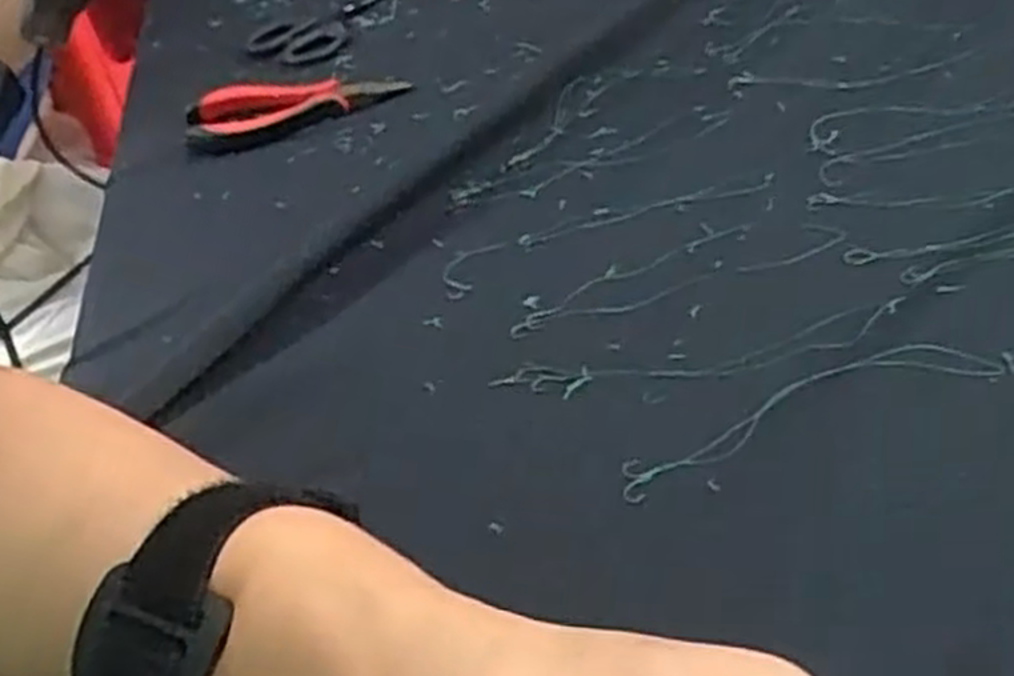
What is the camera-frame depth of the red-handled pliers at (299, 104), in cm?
55.2
